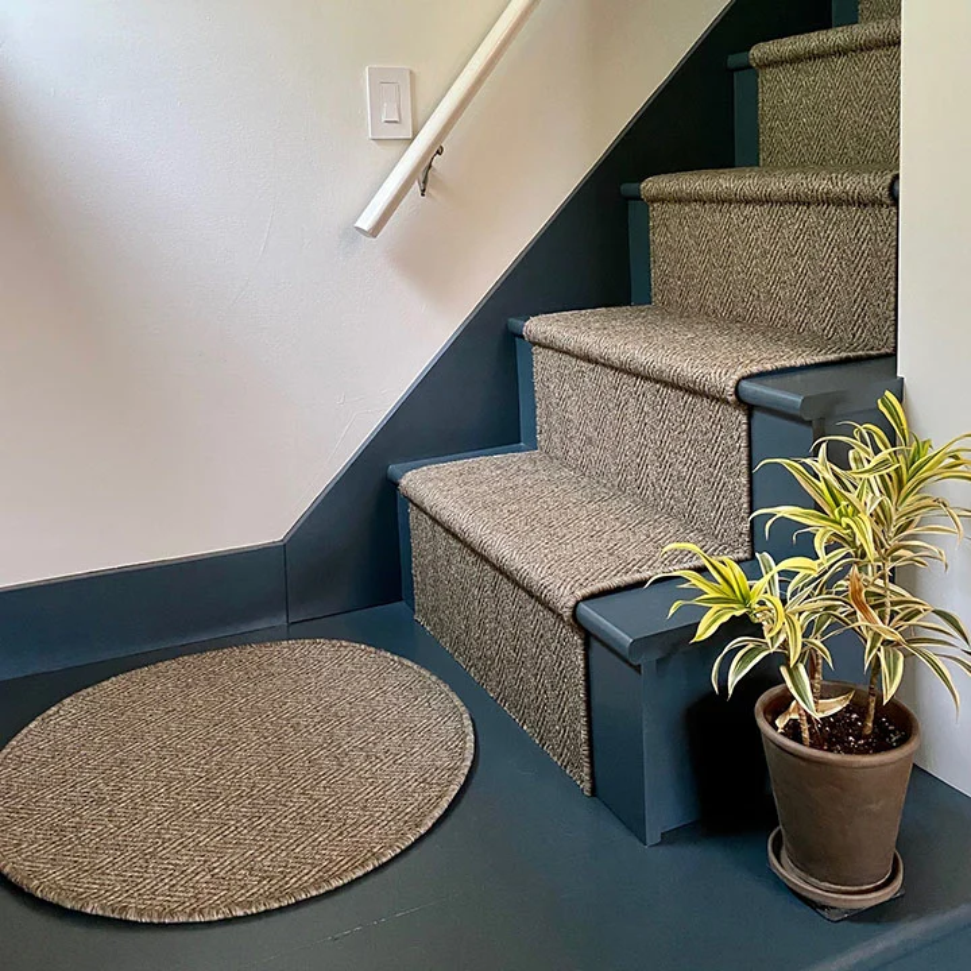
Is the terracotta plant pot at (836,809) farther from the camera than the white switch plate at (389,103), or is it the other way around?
The white switch plate, I'd say.

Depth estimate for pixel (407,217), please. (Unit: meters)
It's roughly 2.884 m from the lens.

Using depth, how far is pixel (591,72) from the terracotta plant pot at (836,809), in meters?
Roughly 1.426 m.

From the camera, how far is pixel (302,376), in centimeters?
Pixel (302,376) sits about 286.7 cm away.

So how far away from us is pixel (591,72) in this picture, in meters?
Roughly 2.951 m.

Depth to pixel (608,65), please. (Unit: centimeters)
Looks like 296.1 cm.

